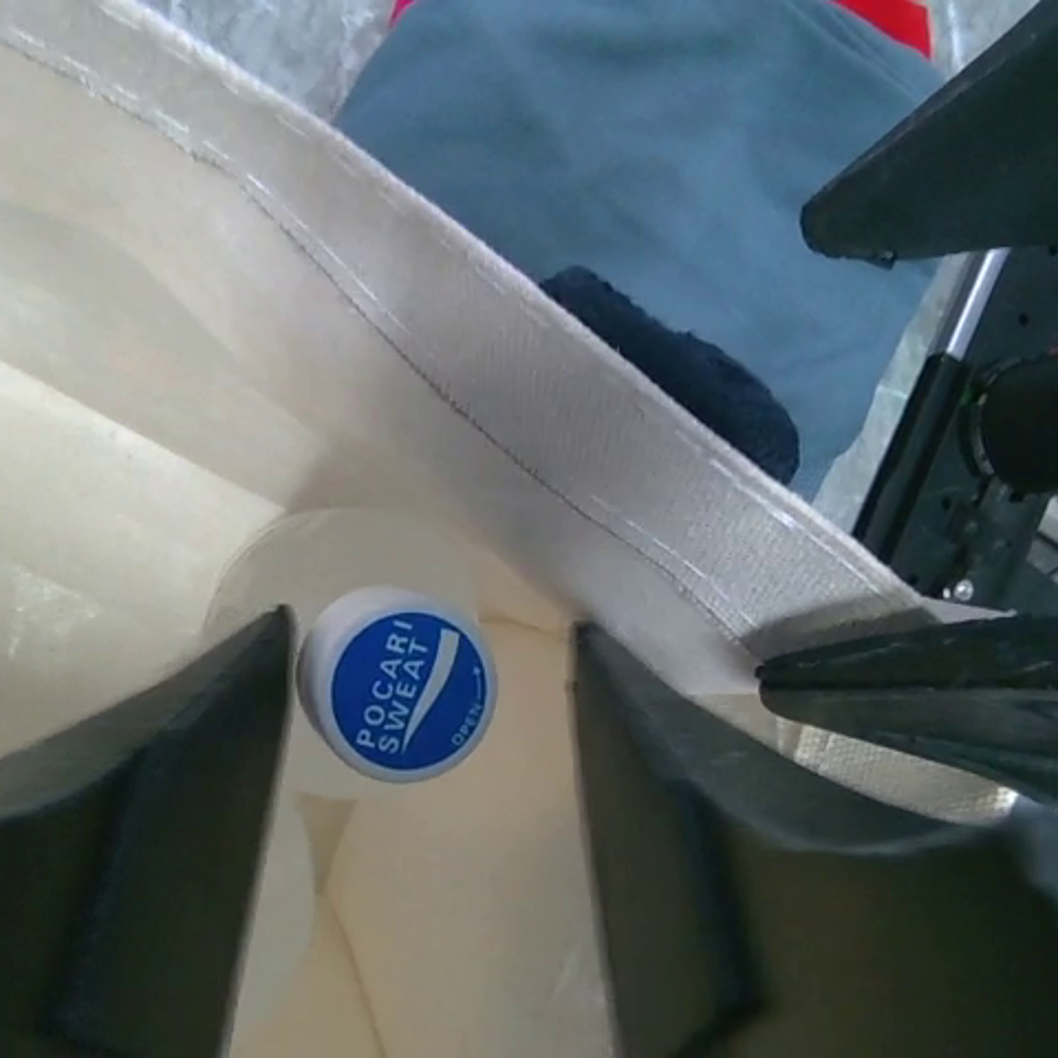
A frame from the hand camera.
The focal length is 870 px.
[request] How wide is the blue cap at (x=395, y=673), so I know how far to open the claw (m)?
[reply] Approximately 0.031m.
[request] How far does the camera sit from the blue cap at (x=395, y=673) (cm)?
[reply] Approximately 13.2cm.
